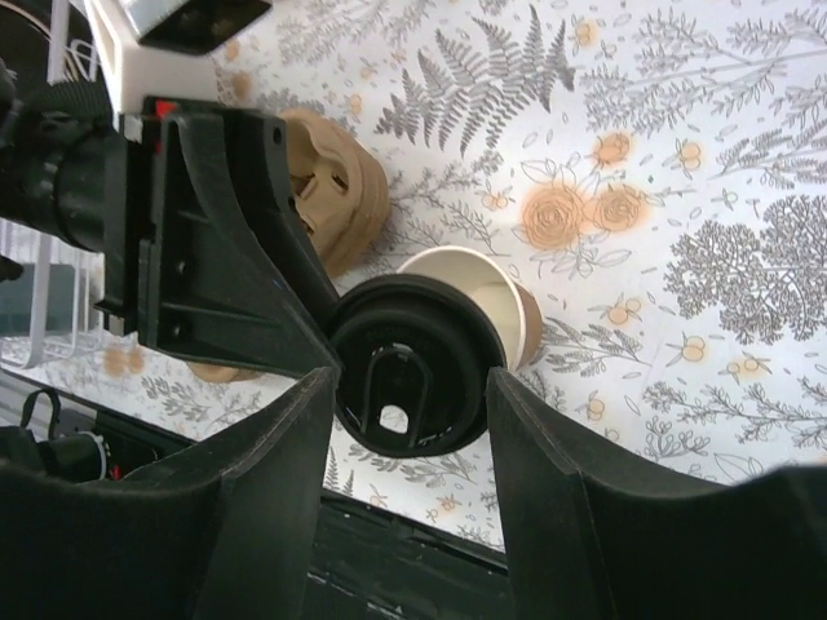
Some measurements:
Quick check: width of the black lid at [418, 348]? 7.0 cm
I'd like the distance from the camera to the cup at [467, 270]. 29.0 cm
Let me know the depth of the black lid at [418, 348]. 20.8 cm
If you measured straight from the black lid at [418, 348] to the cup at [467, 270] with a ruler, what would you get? 9.5 cm
